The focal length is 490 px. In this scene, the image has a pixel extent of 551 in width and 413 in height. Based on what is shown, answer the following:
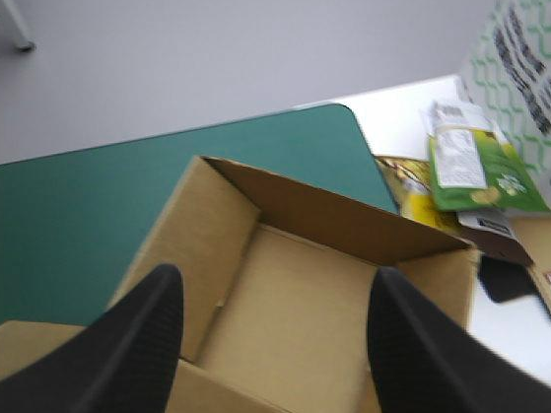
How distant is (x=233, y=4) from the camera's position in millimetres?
1877

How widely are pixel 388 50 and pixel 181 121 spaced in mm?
784

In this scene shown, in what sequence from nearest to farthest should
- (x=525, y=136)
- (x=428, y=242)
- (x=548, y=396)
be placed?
1. (x=548, y=396)
2. (x=428, y=242)
3. (x=525, y=136)

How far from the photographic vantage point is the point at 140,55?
173.9 centimetres

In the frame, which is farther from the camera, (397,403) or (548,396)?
(397,403)

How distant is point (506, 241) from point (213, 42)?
4.827 ft

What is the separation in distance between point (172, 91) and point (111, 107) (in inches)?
8.27

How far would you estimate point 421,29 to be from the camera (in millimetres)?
1783

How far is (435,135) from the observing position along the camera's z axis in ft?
1.968

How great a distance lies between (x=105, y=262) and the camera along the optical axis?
0.575 metres

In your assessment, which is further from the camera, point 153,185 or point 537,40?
point 153,185

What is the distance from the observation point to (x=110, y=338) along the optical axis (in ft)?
0.281

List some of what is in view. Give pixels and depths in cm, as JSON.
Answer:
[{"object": "green-patterned bag", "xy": [538, 68], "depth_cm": 49.6}, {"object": "tray", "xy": [292, 313], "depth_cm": 54.1}]

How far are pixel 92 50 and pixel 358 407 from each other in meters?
1.662

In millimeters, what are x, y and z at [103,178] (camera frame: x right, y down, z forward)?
(-224, -36, 635)

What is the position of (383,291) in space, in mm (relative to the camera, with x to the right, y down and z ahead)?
(24, 19, 109)

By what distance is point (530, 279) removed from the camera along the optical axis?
0.554 m

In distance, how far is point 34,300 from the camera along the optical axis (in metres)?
0.554
